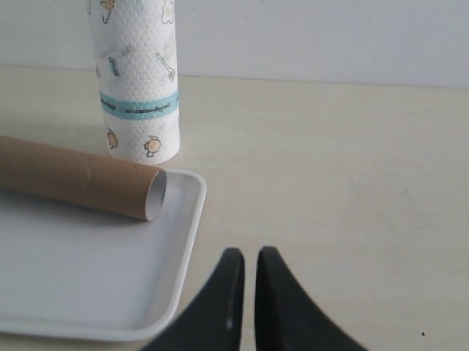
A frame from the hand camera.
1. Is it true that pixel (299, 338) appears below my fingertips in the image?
Yes.
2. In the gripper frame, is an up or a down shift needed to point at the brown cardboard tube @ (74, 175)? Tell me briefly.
Move down.
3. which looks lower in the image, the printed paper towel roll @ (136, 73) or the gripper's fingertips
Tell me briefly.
In the image, the gripper's fingertips appear lower than the printed paper towel roll @ (136, 73).
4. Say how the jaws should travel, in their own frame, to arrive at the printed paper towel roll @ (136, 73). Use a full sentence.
The printed paper towel roll @ (136, 73) is 112 mm to the left, 24 mm up and 297 mm forward.
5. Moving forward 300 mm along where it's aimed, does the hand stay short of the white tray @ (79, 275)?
no
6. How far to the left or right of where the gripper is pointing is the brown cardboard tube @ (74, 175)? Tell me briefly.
Maybe 157 mm to the left.
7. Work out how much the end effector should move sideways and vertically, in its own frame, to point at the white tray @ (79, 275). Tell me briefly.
You'd move 138 mm to the left and 120 mm down.
